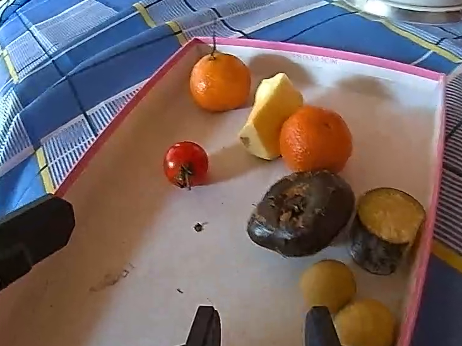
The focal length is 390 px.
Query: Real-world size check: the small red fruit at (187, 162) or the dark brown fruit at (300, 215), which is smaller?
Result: the small red fruit
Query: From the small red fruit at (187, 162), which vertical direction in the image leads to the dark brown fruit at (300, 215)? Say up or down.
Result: down
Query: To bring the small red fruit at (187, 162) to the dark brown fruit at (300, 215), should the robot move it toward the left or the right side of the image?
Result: right
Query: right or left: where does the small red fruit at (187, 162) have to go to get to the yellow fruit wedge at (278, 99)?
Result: right
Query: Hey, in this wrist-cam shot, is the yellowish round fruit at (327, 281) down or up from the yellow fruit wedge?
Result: down
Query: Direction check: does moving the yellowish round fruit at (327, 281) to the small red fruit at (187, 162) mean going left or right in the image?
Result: left
